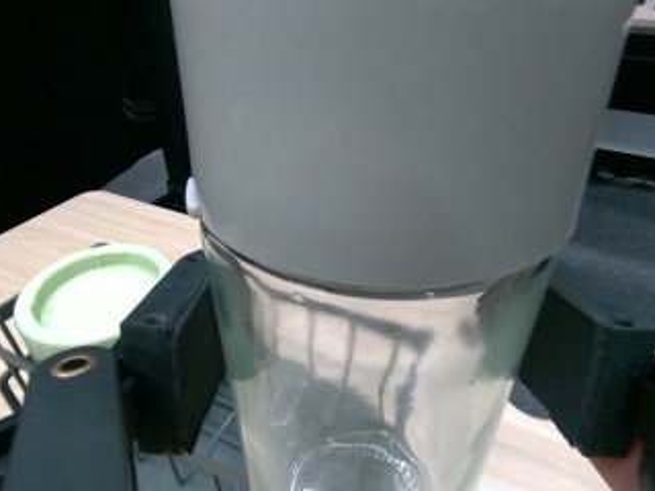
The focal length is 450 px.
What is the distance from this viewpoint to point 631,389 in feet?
0.23

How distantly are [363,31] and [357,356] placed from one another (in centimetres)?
3.8

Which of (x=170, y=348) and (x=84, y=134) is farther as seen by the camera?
(x=84, y=134)

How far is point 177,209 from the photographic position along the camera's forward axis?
1.68m

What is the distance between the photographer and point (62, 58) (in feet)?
4.40

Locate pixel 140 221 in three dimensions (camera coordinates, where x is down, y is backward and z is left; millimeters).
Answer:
(-27, -508, 214)

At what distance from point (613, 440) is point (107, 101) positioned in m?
1.74

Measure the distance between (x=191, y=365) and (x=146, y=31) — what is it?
162.7cm

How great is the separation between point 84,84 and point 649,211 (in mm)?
2136

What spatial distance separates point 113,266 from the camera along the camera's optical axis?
0.26 metres

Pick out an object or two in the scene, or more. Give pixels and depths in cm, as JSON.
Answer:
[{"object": "jar", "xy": [385, 307], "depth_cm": 5.2}]

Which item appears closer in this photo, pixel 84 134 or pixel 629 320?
pixel 629 320

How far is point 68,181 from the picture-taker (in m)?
1.44

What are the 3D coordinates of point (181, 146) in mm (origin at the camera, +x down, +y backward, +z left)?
(-353, -1581, 521)

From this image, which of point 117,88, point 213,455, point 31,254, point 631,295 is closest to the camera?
point 213,455

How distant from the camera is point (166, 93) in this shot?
1.47 meters

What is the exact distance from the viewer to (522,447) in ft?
0.94

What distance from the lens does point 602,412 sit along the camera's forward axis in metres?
0.07
